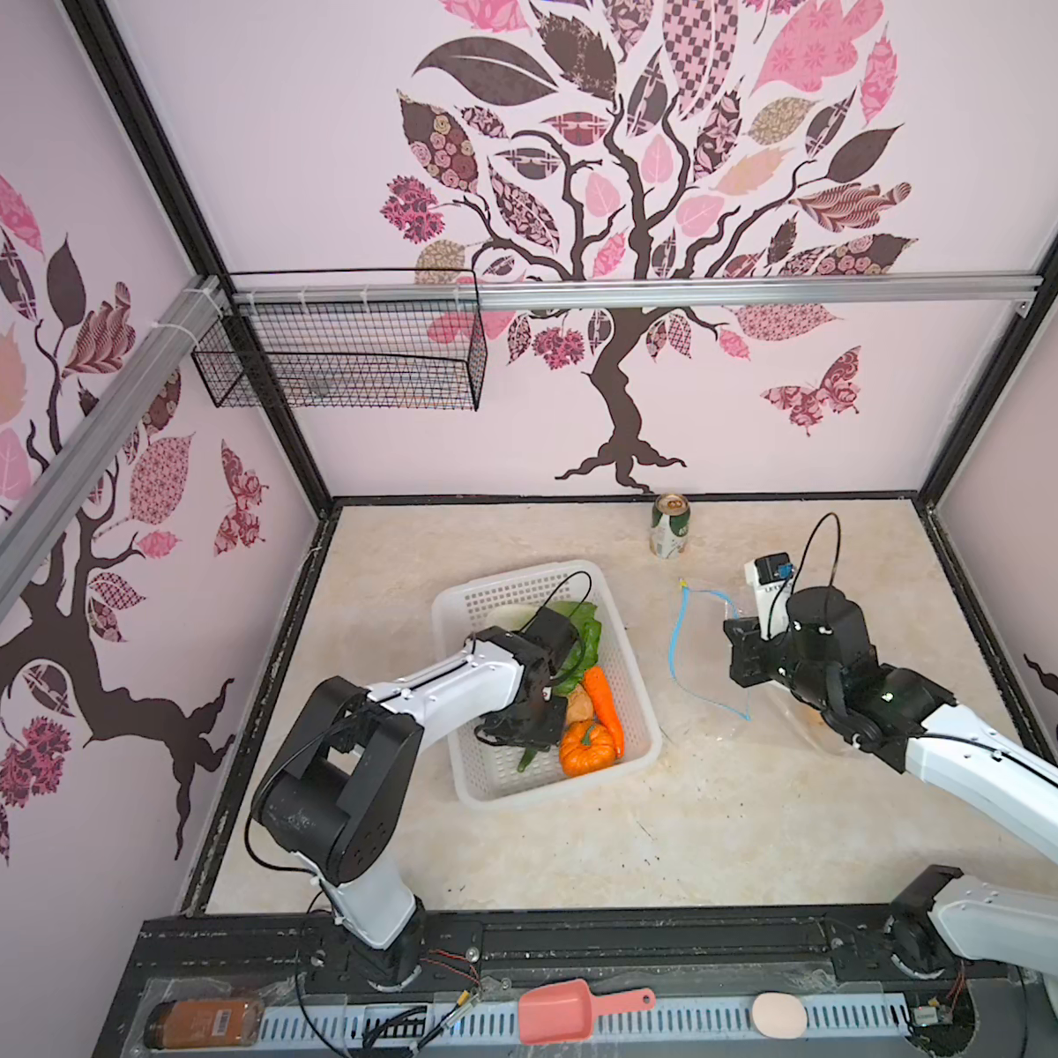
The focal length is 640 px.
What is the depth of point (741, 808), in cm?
87.2
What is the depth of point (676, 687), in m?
0.83
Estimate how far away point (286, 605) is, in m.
1.15
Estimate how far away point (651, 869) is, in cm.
82.5
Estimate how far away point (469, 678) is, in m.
0.59
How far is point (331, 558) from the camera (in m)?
1.16
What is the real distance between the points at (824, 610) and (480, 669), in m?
0.33
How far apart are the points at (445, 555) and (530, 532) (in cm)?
16.0
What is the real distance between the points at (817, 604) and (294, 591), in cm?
95.3
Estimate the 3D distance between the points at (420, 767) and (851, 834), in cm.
57.0
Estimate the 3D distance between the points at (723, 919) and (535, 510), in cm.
74.6
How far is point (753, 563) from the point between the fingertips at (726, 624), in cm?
12.4
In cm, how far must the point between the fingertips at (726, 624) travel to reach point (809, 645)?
20.4
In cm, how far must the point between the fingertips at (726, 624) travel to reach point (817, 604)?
20.9
